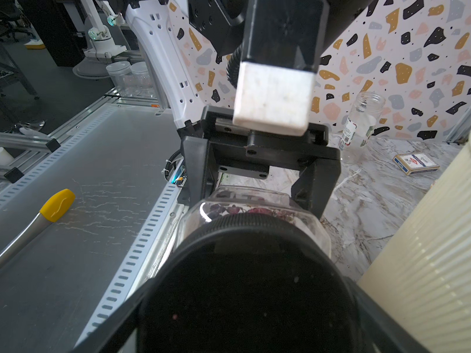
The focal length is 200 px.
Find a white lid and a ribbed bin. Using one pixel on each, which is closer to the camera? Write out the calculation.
White lid: at (119, 68), depth ≈ 76.2 cm
Ribbed bin: at (450, 277), depth ≈ 15.5 cm
Depths: 15.5 < 76.2
Closer to the camera: ribbed bin
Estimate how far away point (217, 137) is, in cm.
15.8
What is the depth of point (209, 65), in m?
0.64
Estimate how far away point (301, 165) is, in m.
0.17
